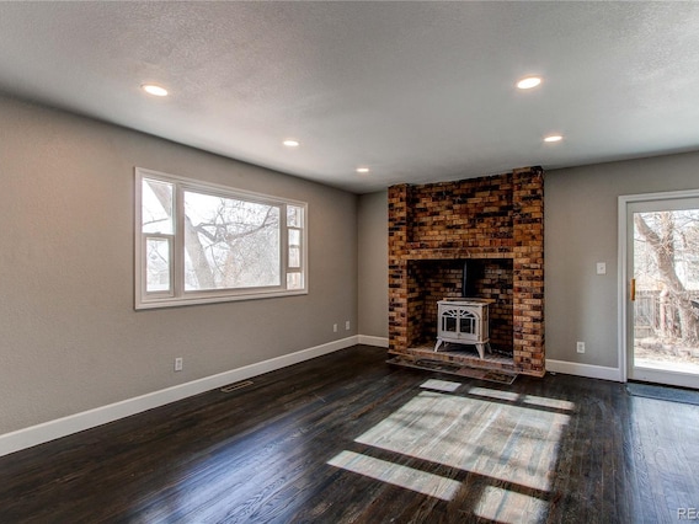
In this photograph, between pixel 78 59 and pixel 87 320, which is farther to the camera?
pixel 87 320

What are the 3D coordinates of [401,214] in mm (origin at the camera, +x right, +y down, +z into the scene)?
(781, -701, 5443)

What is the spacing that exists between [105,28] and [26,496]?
261 centimetres

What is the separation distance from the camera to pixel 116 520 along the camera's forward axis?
1966 millimetres

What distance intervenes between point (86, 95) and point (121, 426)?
8.36 feet

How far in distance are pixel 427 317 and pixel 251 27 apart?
4.76 metres

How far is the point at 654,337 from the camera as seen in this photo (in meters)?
3.93

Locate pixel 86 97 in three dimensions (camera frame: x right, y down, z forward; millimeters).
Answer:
(-1855, -1164, 2692)

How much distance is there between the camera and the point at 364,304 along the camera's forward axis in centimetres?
614

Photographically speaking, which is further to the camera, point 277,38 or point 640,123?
point 640,123

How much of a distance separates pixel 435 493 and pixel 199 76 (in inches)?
114

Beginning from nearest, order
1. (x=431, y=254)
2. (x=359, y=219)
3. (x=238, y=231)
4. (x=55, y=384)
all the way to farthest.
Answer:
1. (x=55, y=384)
2. (x=238, y=231)
3. (x=431, y=254)
4. (x=359, y=219)

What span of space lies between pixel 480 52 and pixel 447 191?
337cm

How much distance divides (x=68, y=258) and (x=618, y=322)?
5418mm

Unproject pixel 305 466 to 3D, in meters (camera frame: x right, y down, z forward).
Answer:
(-0.28, 1.35, 2.45)

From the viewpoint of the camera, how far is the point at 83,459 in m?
2.59

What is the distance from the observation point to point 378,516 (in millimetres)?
1950

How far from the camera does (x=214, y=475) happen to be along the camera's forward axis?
7.82ft

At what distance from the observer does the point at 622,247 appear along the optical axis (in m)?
4.05

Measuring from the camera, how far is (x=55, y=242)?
9.55 ft

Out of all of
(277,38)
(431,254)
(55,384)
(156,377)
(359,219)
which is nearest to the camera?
(277,38)

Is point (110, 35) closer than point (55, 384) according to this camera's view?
Yes

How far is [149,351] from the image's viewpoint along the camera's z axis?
136 inches
